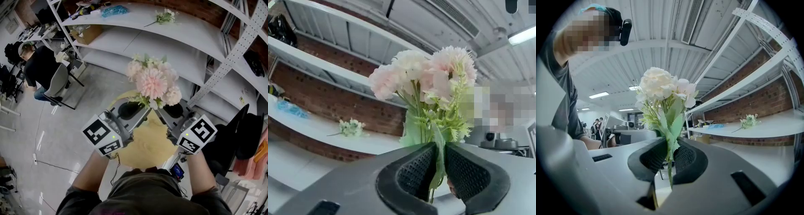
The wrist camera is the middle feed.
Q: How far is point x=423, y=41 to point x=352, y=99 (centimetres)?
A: Approximately 130.8 centimetres.
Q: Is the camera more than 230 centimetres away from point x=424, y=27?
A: no
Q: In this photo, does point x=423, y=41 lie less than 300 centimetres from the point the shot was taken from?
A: yes
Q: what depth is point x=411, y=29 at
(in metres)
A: Maybe 1.325 metres.
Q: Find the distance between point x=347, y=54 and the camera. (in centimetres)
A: Looks like 122.9 centimetres.
